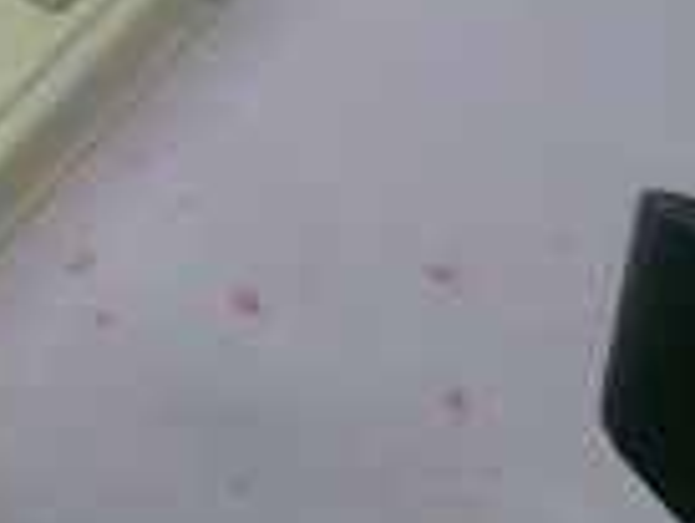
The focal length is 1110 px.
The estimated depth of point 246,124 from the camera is 20.5 centimetres.
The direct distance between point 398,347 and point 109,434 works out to 5.5 centimetres.
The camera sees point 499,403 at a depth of 19.0 centimetres.
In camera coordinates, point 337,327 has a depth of 18.4 centimetres.
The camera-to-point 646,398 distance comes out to 9.9 centimetres.
